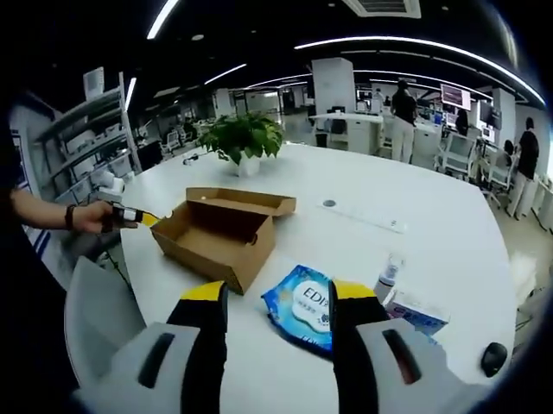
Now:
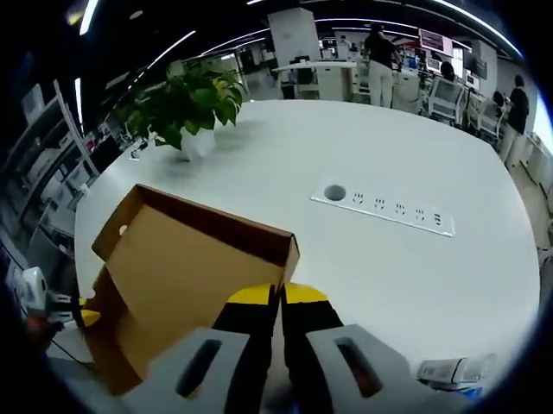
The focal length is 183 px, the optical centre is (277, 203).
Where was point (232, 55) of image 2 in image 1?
[275, 94]
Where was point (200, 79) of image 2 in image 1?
[258, 123]
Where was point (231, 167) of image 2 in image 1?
[269, 184]
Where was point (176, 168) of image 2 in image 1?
[229, 179]
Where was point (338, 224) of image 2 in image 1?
[327, 217]
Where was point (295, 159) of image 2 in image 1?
[310, 185]
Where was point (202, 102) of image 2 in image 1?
[257, 138]
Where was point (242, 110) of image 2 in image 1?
[281, 149]
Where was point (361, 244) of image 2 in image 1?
[338, 227]
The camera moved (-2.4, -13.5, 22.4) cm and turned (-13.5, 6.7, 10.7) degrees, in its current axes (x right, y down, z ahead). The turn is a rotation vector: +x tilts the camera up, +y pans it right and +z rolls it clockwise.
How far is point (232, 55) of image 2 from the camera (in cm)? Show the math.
Match in image 1: (275, 94)
Lens distortion: too large to triangulate
Estimated depth ~ 413.2 cm
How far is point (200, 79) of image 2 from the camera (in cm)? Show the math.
Match in image 1: (258, 123)
Lens distortion: too large to triangulate
Estimated depth ~ 38.5 cm
